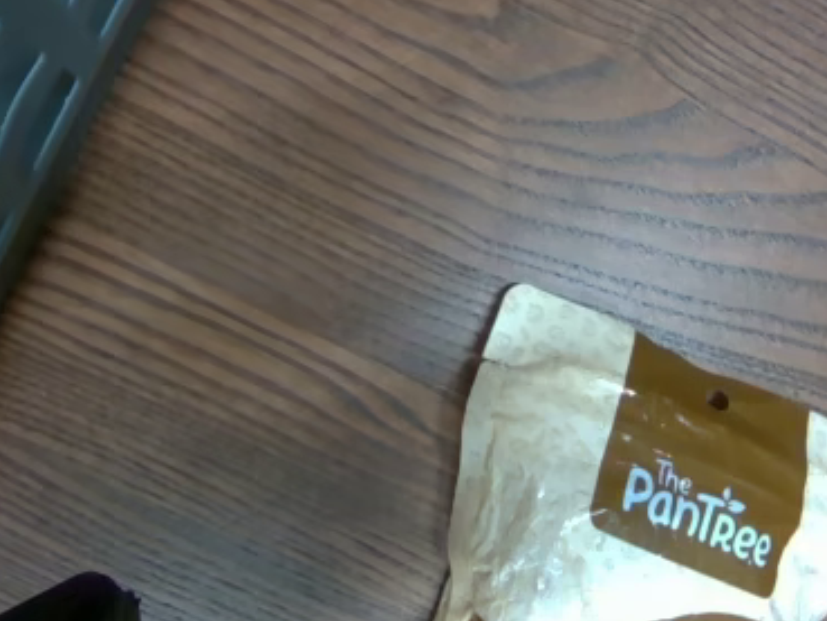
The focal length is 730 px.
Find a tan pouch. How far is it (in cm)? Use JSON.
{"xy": [675, 541], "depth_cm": 21.5}
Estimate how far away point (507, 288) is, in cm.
23.6
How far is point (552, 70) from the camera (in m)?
0.231
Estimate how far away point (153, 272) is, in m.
0.225
